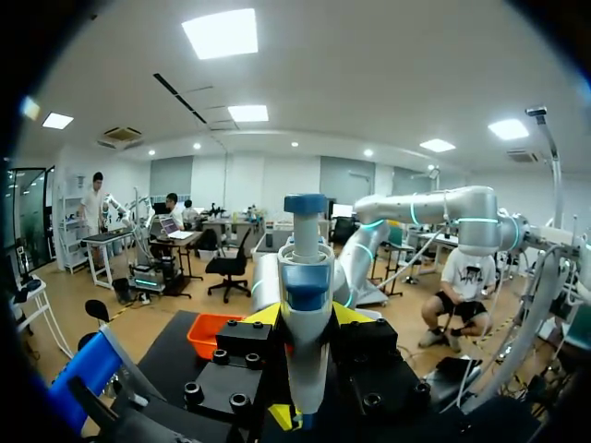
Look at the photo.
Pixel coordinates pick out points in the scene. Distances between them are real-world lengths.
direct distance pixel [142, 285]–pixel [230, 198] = 3.53 m
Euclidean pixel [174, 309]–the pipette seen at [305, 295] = 2.45 m
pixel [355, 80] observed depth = 1.69 m
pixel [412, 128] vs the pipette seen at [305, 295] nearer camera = the pipette seen at [305, 295]
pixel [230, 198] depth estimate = 5.01 m
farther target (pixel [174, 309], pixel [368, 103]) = pixel [368, 103]
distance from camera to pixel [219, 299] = 2.20 m
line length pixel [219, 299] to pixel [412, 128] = 4.05 m
